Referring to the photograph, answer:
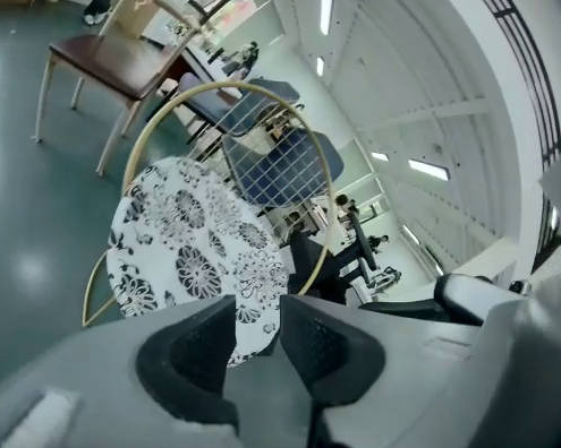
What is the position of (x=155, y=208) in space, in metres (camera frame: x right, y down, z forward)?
(-0.182, -0.021, 0.210)

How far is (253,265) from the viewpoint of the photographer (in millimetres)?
393

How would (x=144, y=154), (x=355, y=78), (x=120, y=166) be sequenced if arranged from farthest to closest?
1. (x=355, y=78)
2. (x=144, y=154)
3. (x=120, y=166)

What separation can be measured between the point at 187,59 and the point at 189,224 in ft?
4.924

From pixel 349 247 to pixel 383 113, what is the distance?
416.3 cm

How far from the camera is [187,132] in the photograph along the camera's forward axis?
109.6 cm

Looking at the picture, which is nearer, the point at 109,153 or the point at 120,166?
the point at 109,153

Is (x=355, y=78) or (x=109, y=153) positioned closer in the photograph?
(x=109, y=153)

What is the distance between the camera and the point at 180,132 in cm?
102.8

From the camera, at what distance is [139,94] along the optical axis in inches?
13.27

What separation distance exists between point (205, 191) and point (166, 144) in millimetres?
863

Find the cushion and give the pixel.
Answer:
(190,257)

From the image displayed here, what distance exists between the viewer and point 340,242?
416.7cm

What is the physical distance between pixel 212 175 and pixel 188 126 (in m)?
1.150

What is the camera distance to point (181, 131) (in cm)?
104.1

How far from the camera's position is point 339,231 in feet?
13.497

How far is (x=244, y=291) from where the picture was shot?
0.337 metres

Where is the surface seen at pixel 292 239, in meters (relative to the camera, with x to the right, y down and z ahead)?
(0.062, 0.076, 0.855)
